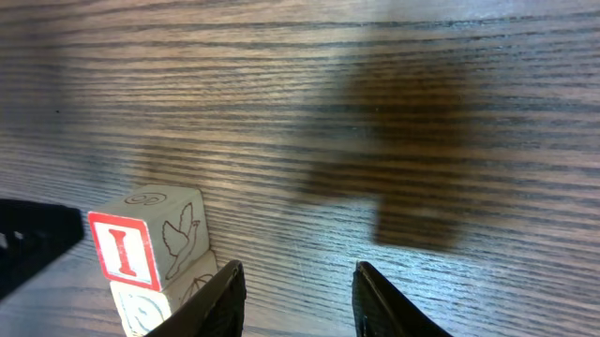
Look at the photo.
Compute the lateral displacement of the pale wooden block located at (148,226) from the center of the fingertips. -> left: 5.1cm
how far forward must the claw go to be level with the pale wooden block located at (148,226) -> 1.4cm
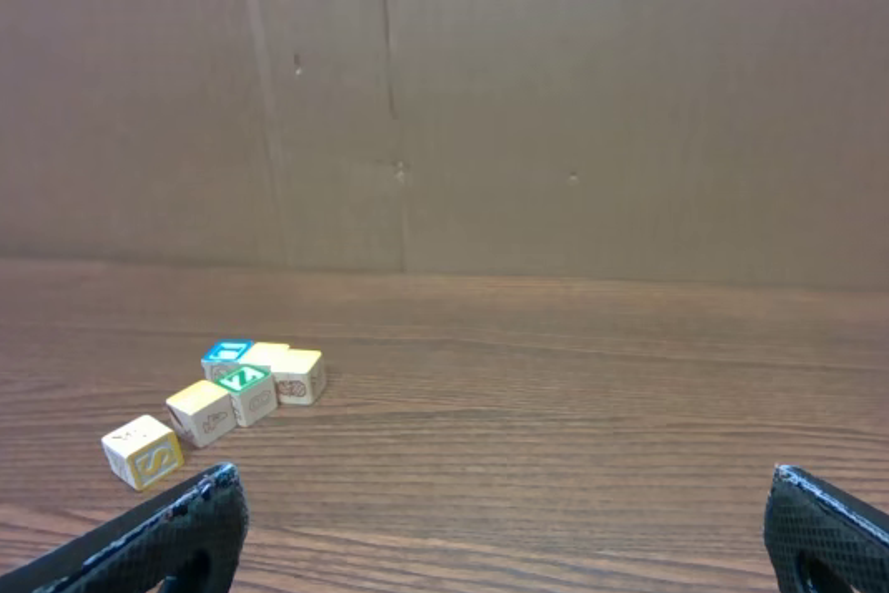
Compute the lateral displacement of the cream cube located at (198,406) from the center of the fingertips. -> left: 20.8cm
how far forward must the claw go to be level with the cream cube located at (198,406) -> 22.7cm
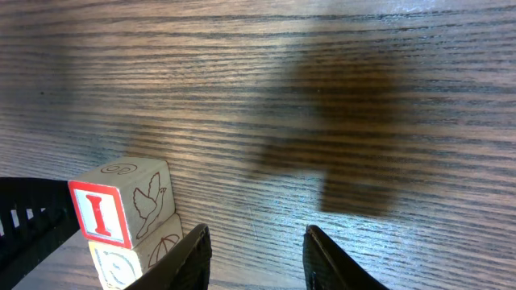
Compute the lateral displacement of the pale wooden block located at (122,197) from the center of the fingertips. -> left: 5.3cm
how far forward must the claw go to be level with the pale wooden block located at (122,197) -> 1.4cm
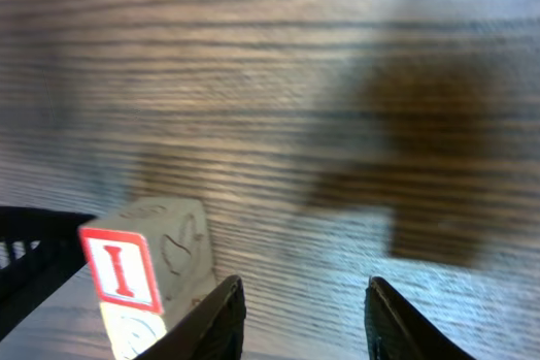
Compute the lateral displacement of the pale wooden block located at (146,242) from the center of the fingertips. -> left: 4.9cm
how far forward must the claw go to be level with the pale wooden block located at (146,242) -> 1.5cm
